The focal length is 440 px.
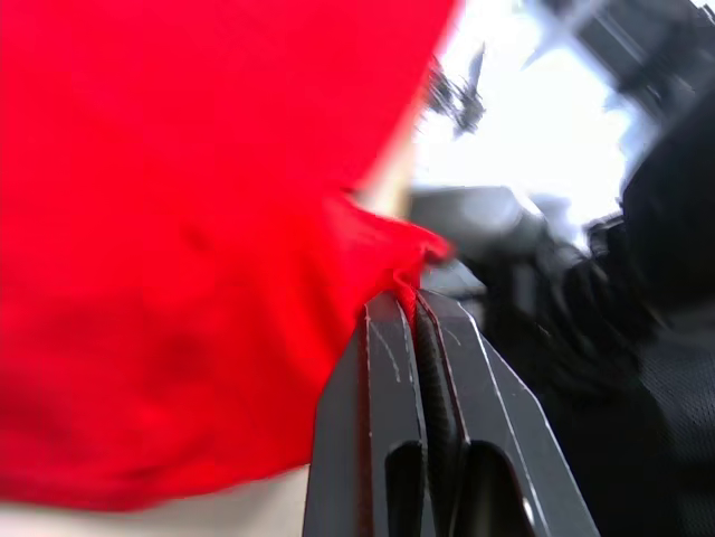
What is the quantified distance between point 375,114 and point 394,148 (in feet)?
0.063

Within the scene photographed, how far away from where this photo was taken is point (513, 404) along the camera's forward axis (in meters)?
0.062

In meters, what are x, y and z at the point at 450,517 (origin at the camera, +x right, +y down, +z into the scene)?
(0.013, 0.035, 0.061)

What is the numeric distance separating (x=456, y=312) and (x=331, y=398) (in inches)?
1.11

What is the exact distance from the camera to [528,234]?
1.331 ft

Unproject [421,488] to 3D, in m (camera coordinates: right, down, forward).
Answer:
(0.009, 0.029, 0.058)

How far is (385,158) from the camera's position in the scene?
0.216 metres

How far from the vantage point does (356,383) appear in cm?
6.6

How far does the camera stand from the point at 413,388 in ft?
0.210

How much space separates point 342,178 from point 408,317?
0.117 metres

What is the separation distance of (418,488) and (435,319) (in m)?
0.028

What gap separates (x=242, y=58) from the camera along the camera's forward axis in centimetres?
20.2

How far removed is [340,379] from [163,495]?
0.088m

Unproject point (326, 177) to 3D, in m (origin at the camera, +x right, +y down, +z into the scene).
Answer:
(-0.013, -0.037, 0.182)

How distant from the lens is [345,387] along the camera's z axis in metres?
0.066

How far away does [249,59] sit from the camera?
204 millimetres

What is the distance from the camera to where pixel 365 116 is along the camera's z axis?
0.709 ft
